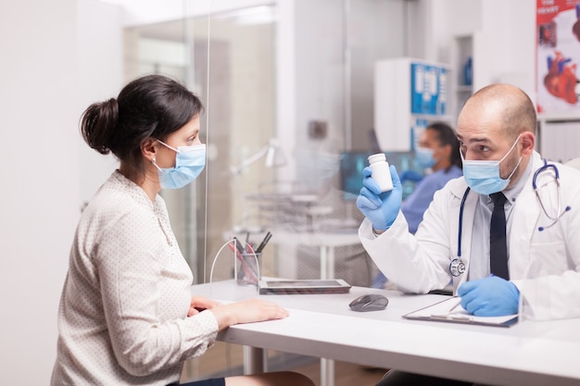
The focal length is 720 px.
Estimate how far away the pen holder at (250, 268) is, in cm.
215.8
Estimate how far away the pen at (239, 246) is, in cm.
217.4
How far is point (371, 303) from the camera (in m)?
1.743
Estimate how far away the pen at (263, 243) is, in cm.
227.1
